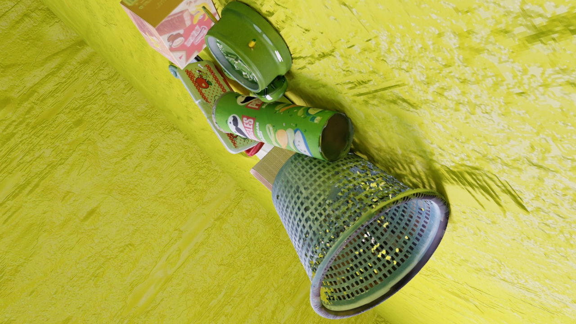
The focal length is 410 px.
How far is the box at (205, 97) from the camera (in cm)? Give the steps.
Edges: (189, 63), (255, 153)
Real size across the view ≈ 21.7 cm
Apparent size = √((255 - 189)² + (153 - 63)²) = 112 px
Depth = focal length · real size / apparent size = 410 · 21.7 / 112 = 79.4 cm
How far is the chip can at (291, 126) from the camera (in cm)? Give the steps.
Edges: (212, 108), (352, 140)
Real size across the view ≈ 21.7 cm
Apparent size = √((352 - 212)² + (140 - 108)²) = 144 px
Depth = focal length · real size / apparent size = 410 · 21.7 / 144 = 61.8 cm
